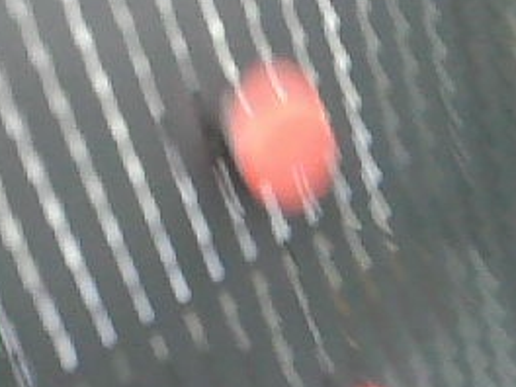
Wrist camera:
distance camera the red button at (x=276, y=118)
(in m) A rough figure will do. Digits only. 0.33
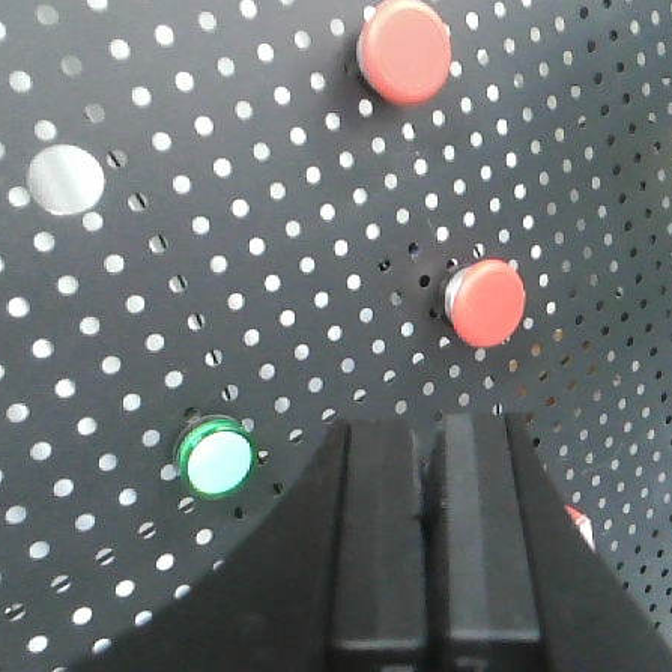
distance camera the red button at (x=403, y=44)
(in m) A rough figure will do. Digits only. 0.27
